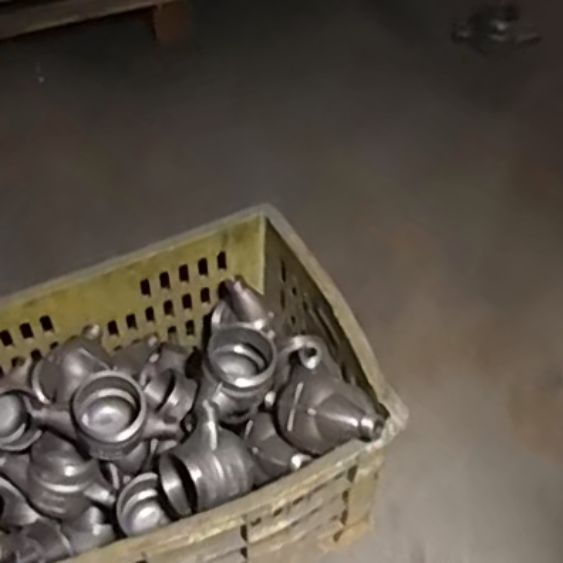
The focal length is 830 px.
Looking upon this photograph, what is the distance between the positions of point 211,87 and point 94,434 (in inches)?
32.77

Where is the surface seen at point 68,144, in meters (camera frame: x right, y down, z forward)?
(-0.387, -0.250, 1.474)

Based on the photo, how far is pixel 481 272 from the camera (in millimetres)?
1294

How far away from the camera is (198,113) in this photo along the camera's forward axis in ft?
4.890

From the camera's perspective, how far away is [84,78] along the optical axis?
1.563 metres

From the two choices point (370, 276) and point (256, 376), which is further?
point (370, 276)

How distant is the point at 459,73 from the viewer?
1.601 meters

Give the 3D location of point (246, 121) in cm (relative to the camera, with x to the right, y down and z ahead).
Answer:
(-6.5, -28.4, 148.7)

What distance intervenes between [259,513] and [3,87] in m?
1.087

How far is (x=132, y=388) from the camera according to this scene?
34.64 inches

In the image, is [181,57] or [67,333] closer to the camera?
[67,333]

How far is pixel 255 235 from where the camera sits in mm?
1045

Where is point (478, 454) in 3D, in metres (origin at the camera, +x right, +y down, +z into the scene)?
(0.269, 0.241, 1.186)

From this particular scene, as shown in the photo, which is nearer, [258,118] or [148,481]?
[148,481]

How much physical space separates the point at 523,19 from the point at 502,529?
971mm

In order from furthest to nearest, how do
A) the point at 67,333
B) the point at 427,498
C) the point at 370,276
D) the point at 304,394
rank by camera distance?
the point at 370,276
the point at 427,498
the point at 67,333
the point at 304,394

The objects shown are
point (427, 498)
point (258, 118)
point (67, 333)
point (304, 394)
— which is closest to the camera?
point (304, 394)

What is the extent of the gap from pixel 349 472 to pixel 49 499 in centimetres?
33.3

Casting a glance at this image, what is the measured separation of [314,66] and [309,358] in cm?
85.4

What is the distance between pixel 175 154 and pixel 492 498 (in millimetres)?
758

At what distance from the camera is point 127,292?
3.334 feet

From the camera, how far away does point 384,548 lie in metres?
1.094

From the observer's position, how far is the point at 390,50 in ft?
5.512
